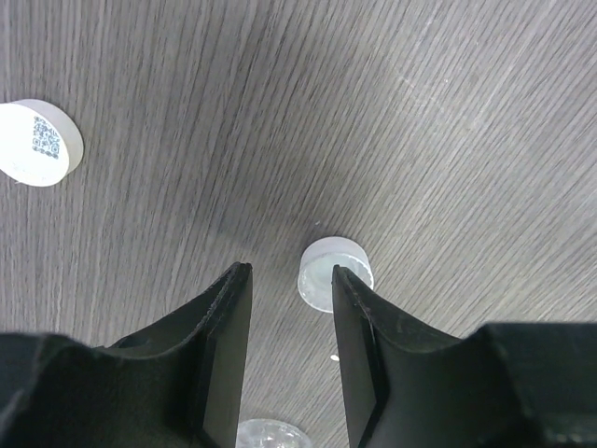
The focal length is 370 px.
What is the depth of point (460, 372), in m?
0.04
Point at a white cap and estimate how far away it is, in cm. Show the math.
Pixel: (40, 139)
Endpoints: (41, 101), (41, 186)
Apparent size = 186 - 101 = 85 px
Physical size ~ 3.1 cm
Distance = focal length * physical size / apparent size = 370 * 3.1 / 85 = 13.5 cm
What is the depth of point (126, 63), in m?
0.12
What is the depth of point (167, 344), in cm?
7.2
